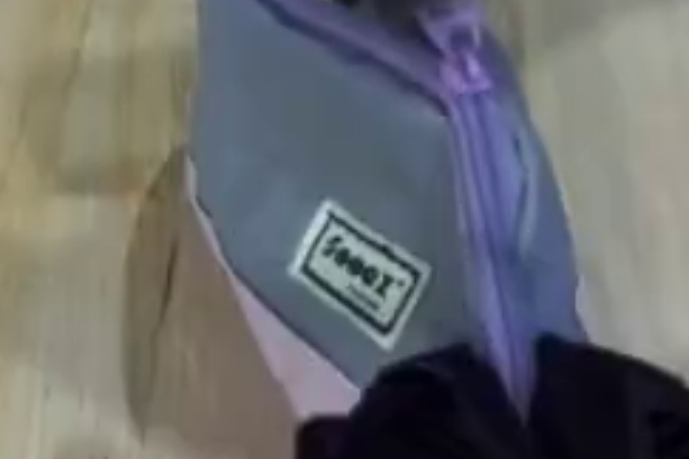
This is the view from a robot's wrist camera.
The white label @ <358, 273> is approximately 1.8 centimetres in width.
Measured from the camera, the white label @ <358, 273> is 20.9 centimetres away.
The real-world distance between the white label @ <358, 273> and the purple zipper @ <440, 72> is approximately 4.3 centimetres.
